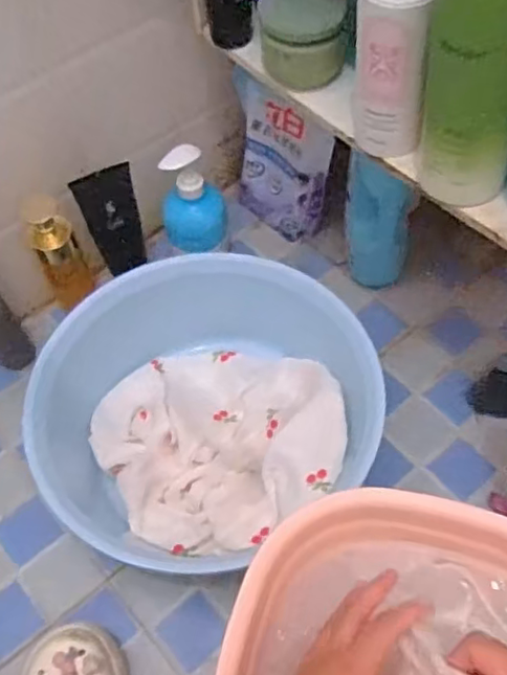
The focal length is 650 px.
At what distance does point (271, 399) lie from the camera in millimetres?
851

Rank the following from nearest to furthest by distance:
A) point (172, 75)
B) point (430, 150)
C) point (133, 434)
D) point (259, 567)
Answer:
1. point (259, 567)
2. point (430, 150)
3. point (133, 434)
4. point (172, 75)

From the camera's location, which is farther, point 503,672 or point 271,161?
point 271,161

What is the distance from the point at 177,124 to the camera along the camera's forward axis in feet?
3.06

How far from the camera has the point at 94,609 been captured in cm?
74.5

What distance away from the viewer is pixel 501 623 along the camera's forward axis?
0.48 meters

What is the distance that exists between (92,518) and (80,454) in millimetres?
85

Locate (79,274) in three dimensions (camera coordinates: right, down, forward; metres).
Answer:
(-0.232, -0.079, 0.901)

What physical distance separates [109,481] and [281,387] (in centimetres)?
25.0

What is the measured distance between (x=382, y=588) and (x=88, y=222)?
61.2 centimetres

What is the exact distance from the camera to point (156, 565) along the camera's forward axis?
72.1 cm

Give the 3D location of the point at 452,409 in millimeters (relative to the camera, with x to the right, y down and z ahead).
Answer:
(268, 100, 848)

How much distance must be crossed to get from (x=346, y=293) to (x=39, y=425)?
470 mm

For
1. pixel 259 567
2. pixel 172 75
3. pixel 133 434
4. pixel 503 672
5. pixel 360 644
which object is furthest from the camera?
pixel 172 75

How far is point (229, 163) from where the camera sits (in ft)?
3.42

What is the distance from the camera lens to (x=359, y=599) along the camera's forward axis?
0.42 metres

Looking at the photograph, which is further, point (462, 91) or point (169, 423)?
point (169, 423)

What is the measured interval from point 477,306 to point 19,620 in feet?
2.38

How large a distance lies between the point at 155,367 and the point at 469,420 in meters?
0.42

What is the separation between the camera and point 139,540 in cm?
74.0

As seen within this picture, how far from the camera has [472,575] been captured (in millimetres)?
497

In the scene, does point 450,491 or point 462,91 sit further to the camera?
point 450,491

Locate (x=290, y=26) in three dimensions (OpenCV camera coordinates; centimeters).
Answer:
(3.8, -29.5, 65.5)
